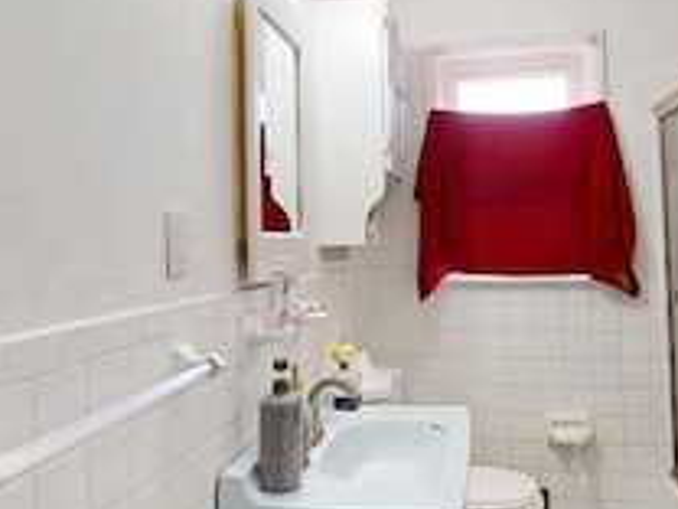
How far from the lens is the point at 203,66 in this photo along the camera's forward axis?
1.47m

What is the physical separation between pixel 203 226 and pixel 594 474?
6.71 feet

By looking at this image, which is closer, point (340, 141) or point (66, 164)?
point (66, 164)

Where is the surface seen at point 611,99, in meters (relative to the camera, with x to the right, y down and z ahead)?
(1.04, -0.60, 2.82)

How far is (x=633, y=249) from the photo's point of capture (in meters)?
2.81

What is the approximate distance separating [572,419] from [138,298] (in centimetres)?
210

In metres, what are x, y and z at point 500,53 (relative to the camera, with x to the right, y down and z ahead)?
(0.65, -0.81, 2.93)

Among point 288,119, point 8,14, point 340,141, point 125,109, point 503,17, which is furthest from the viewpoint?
point 503,17

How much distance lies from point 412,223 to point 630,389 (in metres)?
1.03

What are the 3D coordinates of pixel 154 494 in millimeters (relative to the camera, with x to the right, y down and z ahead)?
(-288, 373, 1244)

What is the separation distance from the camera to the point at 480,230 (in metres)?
2.90

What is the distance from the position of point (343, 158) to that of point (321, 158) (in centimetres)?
10

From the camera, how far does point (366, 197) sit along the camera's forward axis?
244 cm

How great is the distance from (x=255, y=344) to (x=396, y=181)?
134 centimetres

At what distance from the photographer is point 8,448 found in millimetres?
883

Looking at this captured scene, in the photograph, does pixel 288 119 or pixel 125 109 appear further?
pixel 288 119

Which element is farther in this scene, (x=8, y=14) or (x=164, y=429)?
(x=164, y=429)

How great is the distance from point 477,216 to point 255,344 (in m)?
1.43

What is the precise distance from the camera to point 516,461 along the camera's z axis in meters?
2.93

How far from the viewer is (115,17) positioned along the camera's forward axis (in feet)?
3.69

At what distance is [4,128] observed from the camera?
2.90 feet

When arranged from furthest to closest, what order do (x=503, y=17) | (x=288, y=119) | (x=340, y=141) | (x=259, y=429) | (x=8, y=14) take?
1. (x=503, y=17)
2. (x=340, y=141)
3. (x=288, y=119)
4. (x=259, y=429)
5. (x=8, y=14)

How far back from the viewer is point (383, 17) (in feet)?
7.65
